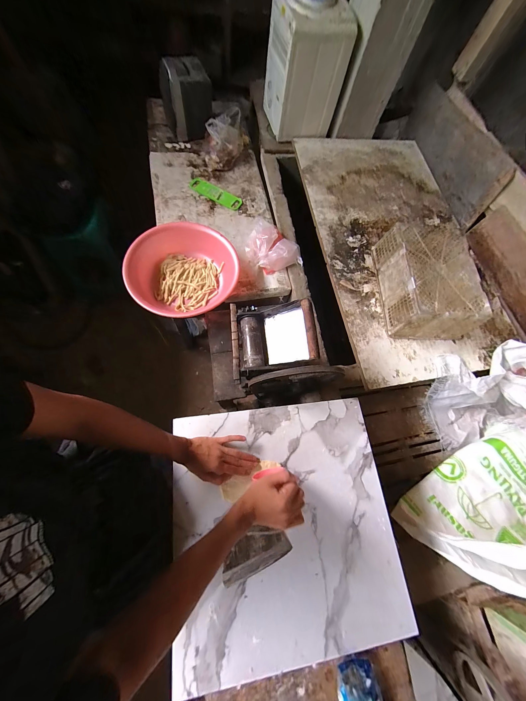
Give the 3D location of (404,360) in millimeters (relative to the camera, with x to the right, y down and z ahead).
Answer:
(568, 41, 954)

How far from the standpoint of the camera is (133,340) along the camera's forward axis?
1.625 meters

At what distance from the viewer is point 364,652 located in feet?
1.596

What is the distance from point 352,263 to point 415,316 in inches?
15.14

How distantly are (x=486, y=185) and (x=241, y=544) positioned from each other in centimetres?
175.4

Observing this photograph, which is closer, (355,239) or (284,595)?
(284,595)

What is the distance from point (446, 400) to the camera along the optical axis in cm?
101.6

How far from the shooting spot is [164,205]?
3.758ft

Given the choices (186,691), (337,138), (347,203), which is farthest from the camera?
(337,138)

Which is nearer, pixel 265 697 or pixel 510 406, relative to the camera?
pixel 265 697

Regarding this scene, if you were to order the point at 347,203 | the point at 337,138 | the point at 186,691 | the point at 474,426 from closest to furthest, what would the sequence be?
the point at 186,691 → the point at 474,426 → the point at 347,203 → the point at 337,138

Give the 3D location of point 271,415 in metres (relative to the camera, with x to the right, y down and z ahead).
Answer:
(0.022, 0.170, 0.621)

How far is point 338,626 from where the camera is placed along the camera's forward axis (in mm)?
493

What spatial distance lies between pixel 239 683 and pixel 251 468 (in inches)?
14.47

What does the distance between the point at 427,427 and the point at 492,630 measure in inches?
23.30

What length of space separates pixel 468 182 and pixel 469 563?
5.502 feet

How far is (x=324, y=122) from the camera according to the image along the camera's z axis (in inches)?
50.84

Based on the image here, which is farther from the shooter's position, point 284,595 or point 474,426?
point 474,426

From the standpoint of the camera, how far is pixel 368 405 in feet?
3.527

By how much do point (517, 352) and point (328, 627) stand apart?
111.9cm

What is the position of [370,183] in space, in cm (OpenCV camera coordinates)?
(57.7, -90.3, 128.2)

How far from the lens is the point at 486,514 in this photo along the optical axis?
2.637 ft

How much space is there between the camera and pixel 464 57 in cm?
117.7
